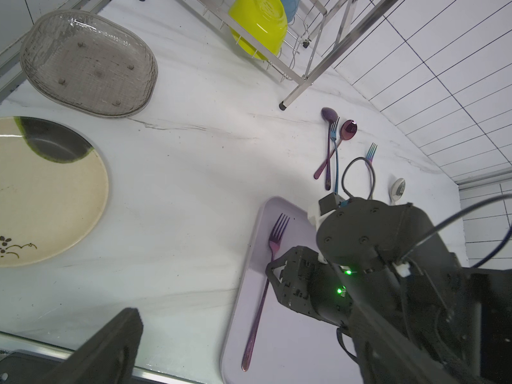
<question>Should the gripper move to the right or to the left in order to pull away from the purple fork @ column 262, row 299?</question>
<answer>left</answer>
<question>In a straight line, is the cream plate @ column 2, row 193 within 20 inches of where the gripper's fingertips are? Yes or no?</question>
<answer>Yes.</answer>
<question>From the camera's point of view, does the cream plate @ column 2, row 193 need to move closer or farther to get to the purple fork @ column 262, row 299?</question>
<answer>farther</answer>
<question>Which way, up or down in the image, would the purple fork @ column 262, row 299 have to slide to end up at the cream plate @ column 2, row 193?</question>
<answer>up</answer>
